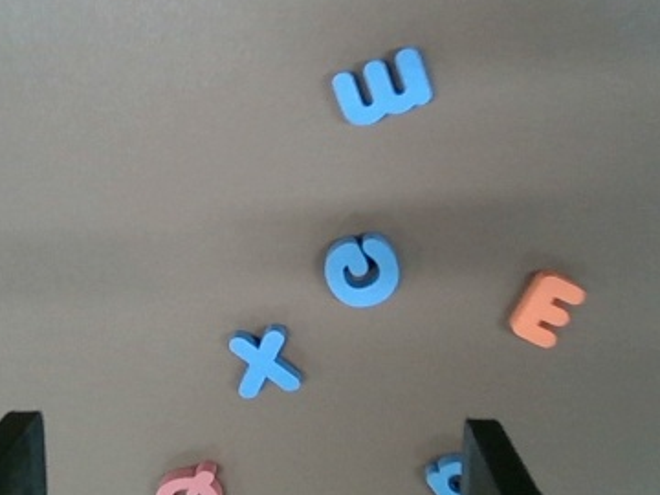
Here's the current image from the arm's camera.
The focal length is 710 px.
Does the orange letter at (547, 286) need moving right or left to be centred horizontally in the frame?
left
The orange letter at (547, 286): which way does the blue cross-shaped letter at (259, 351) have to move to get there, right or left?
right
